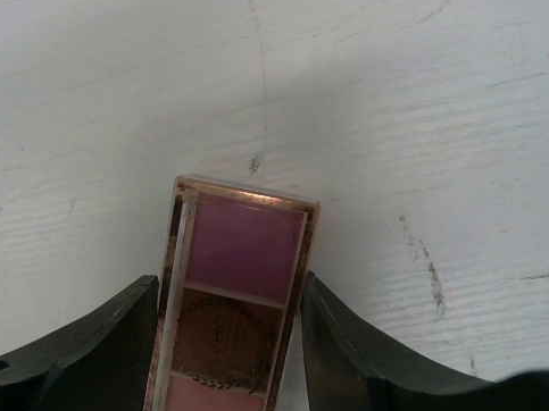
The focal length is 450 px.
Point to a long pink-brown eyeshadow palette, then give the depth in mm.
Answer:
(239,243), 140 mm

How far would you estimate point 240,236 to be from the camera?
0.139 m

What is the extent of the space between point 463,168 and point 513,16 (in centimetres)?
4.3

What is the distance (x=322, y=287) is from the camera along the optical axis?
0.134m

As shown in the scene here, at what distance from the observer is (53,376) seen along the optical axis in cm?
6.7

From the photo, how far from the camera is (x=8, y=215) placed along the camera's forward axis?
0.504 feet

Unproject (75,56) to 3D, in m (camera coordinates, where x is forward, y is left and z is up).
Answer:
(0.145, 0.065, 0.049)

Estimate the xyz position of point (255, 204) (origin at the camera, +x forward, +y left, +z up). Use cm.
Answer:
(13.8, 0.6, 0.0)

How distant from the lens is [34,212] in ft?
0.501

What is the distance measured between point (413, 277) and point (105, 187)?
0.106m

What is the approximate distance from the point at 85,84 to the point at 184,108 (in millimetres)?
35

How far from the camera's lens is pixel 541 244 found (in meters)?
0.138

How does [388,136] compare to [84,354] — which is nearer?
[84,354]

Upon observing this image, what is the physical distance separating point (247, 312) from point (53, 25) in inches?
4.43

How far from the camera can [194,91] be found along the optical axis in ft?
0.468

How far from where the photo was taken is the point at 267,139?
0.142 m

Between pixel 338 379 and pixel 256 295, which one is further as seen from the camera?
pixel 256 295
